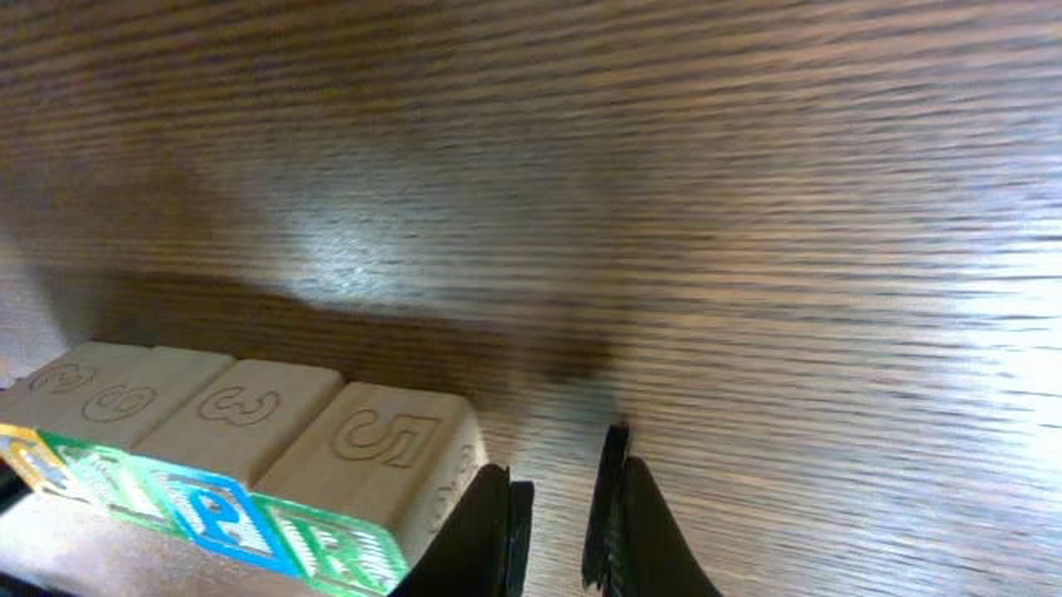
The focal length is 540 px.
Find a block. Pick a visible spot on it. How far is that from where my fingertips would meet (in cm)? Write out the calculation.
Where the fingertips would meet: pixel (525, 494), depth ~ 9.5 cm
Block: pixel (359, 491), depth ~ 9.0 cm
Ahead = object depth - fingertip depth = 9.0 - 9.5 = -0.5 cm
Right of the fingertips ~ -2.8 cm
Down from the fingertips ~ -0.2 cm
Distance = sqrt(ahead**2 + right**2 + down**2) = sqrt((-0.5)**2 + (-2.8)**2 + (-0.2)**2) = 2.9 cm
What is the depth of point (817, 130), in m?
0.061
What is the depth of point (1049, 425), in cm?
7.0
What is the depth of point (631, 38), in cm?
6.3
